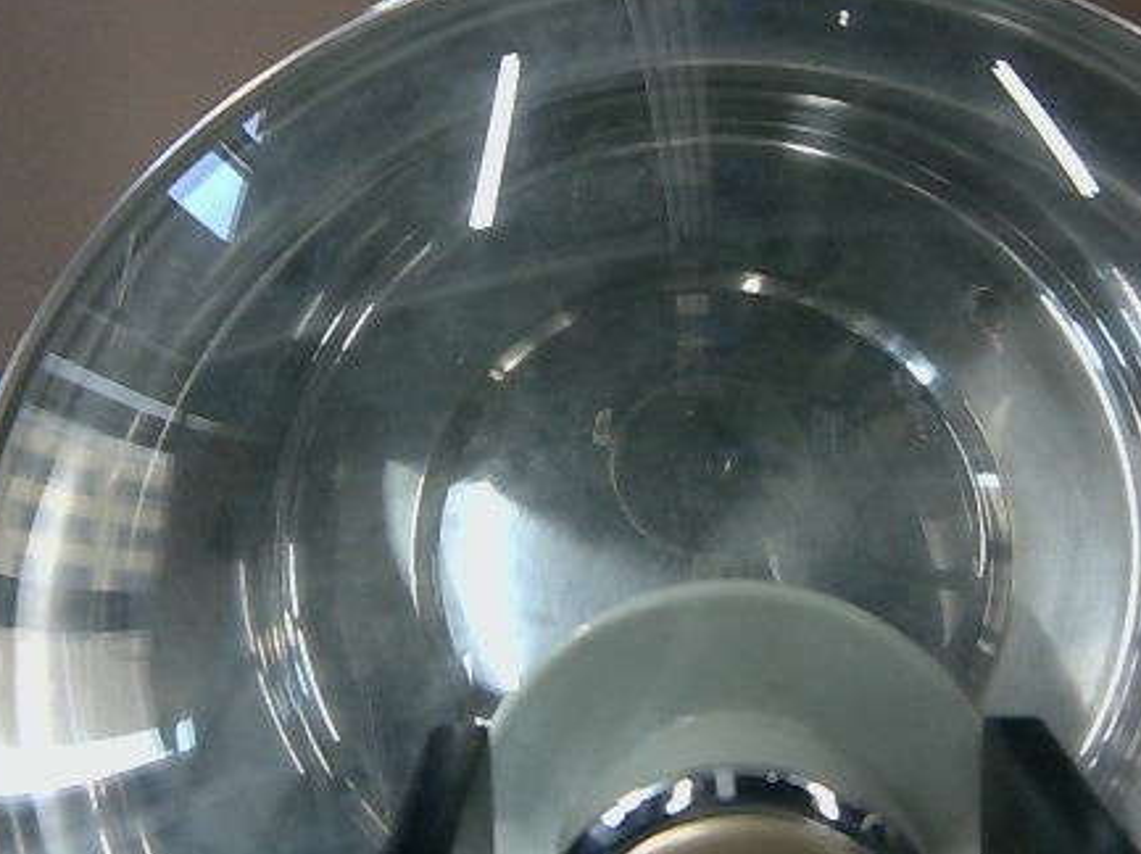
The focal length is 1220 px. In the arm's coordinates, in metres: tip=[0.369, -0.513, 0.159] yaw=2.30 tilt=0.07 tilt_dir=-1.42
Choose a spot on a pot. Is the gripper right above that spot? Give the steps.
Pot: pixel (678, 249)
Where the gripper would land: (733, 776)
Gap right in the image ≈ -0.010 m
Gap up in the image ≈ 0.071 m
Image right, in the arm's axes = (cos(yaw), sin(yaw)) = (cos(2.30), sin(2.30)) = (-0.666, 0.746)
Image up, in the arm's axes = (-sin(yaw), cos(yaw)) = (-0.746, -0.666)
Move = gap right × image right + gap up × image up = -0.010 × (-0.666, 0.746) + 0.071 × (-0.746, -0.666) = (-0.046, -0.055) m
New position = tip + move = (0.369, -0.513) + (-0.046, -0.055) = (0.323, -0.568) m
Distance to move = √((-0.046)² + (-0.055)²) = 0.072 m
Lined up (within 0.02 m)? 0.072 ≥ 0.02, so no
